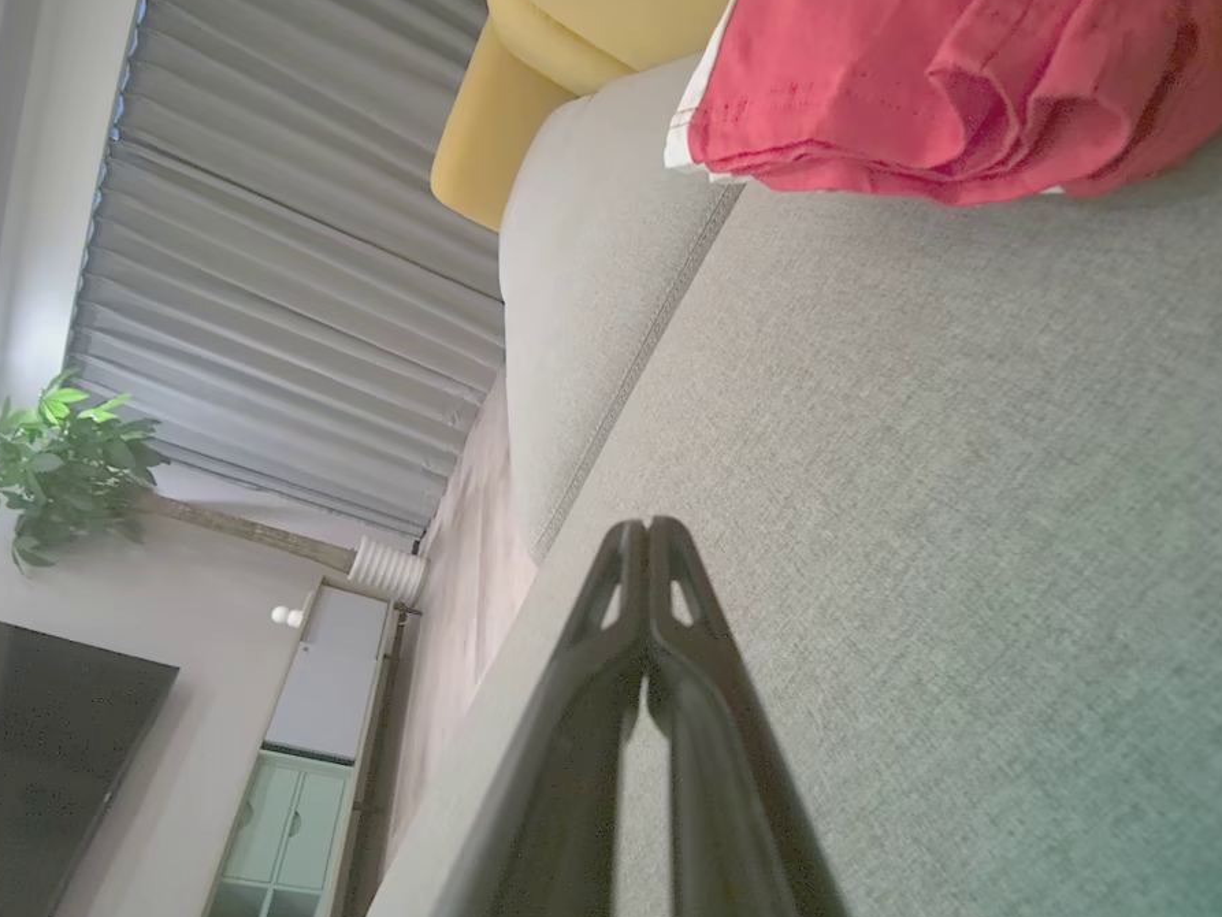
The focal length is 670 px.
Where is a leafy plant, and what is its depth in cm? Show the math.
Pixel: (70, 457)
Endpoints: (47, 387), (87, 535)
Size in pixels = √((87 − 47)² + (535 − 387)²) = 153 px
Actual size ≈ 73.6 cm
Distance from the camera = focal length × actual size / size in pixels = 670 × 73.6 / 153 = 322.3 cm
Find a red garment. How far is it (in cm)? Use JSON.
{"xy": [958, 71], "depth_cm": 13.3}
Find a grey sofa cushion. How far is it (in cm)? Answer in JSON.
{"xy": [612, 249], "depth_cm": 66.6}
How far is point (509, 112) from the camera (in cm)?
248.8
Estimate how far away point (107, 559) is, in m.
2.994
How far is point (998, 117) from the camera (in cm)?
14.3
